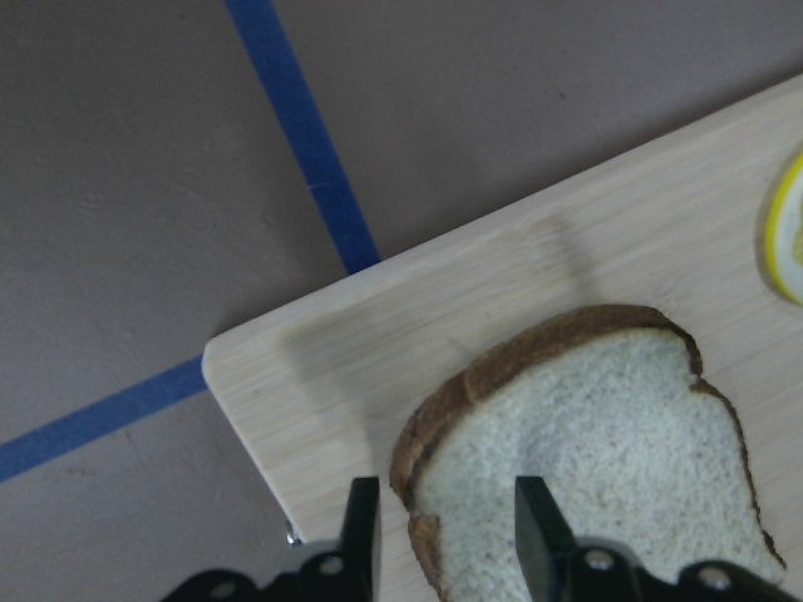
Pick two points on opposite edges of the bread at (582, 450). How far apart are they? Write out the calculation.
Actual span ≈ 10.6 cm
Edges: (392, 465), (742, 439)
Span in pixels = √((742 - 392)² + (465 - 439)²) = 351 px
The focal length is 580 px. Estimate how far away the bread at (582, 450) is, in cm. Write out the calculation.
Depth = focal length × actual span / span in pixels = 580 × 10.6 / 351 = 17.5 cm
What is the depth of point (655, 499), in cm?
17.8
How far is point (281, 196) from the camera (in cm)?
14.9
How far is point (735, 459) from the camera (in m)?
0.178
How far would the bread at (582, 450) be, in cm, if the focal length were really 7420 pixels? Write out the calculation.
Depth = focal length × actual span / span in pixels = 7420 × 10.6 / 351 = 224.1 cm
